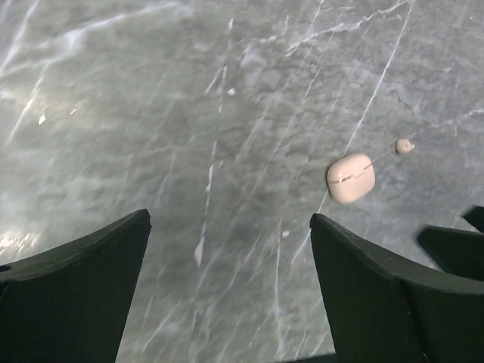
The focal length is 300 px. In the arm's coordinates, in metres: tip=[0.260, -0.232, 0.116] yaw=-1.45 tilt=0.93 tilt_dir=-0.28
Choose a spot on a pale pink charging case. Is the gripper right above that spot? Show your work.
Pale pink charging case: at (352, 174)
Where the gripper would land: (175, 198)
Error right in the picture ≈ 0.165 m
Error up in the picture ≈ 0.020 m
Picture right, in the arm's axes = (cos(yaw), sin(yaw)) = (cos(-1.45), sin(-1.45)) = (0.121, -0.993)
Picture up, in the arm's axes = (-sin(yaw), cos(yaw)) = (0.993, 0.121)
Move = error right × picture right + error up × picture up = 0.165 × (0.121, -0.993) + 0.020 × (0.993, 0.121) = (0.040, -0.161) m
Target = tip + move = (0.260, -0.232) + (0.040, -0.161) = (0.300, -0.393) m
Distance to move = √(0.040² + (-0.161)²) = 0.166 m
Lined up (within 0.02 m)? 0.166 ≥ 0.02, so no
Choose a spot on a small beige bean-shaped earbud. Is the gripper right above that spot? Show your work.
Small beige bean-shaped earbud: at (404, 147)
Where the gripper would land: (175, 198)
Error right in the picture ≈ 0.258 m
Error up in the picture ≈ 0.051 m
Picture right, in the arm's axes = (cos(yaw), sin(yaw)) = (cos(-1.45), sin(-1.45)) = (0.121, -0.993)
Picture up, in the arm's axes = (-sin(yaw), cos(yaw)) = (0.993, 0.121)
Move = error right × picture right + error up × picture up = 0.258 × (0.121, -0.993) + 0.051 × (0.993, 0.121) = (0.082, -0.250) m
Target = tip + move = (0.260, -0.232) + (0.082, -0.250) = (0.342, -0.482) m
Distance to move = √(0.082² + (-0.250)²) = 0.263 m
Lined up (within 0.02 m)? 0.263 ≥ 0.02, so no
